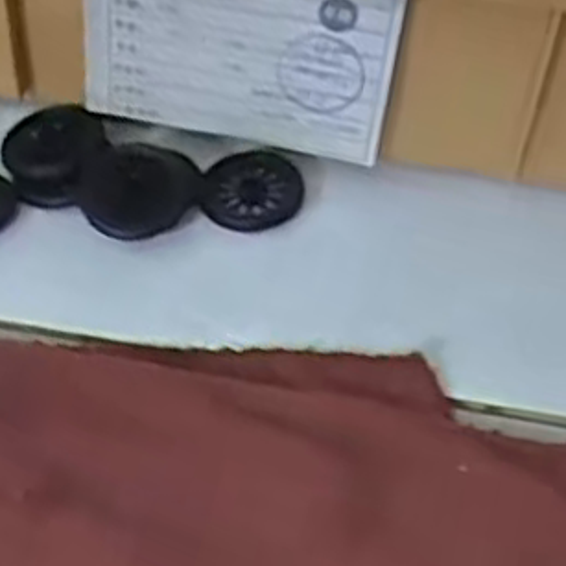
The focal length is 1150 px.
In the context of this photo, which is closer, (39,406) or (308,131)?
(39,406)

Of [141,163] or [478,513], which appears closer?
[478,513]

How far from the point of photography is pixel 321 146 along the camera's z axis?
0.431 meters

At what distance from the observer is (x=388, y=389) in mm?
367

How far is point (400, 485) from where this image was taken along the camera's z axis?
0.332 m

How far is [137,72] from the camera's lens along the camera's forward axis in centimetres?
42.0

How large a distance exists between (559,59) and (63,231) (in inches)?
7.11

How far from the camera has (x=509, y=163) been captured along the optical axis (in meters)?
0.451

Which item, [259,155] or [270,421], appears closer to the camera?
[270,421]

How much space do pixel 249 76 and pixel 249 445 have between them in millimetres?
141

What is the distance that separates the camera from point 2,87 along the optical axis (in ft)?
1.452

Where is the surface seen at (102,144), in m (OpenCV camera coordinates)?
(-0.066, -0.050, 0.426)

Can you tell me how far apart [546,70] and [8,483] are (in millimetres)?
225

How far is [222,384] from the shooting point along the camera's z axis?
0.362 metres

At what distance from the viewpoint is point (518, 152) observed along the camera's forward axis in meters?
0.444

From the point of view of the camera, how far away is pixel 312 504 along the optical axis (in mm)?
327

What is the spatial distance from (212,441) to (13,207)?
0.133 m

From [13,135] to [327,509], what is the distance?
19.9cm

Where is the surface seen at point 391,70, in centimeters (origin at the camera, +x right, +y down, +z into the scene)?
(3.7, -7.2, 40.6)

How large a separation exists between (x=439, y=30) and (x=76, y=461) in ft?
0.619

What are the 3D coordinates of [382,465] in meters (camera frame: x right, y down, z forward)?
(0.029, 0.054, 0.336)
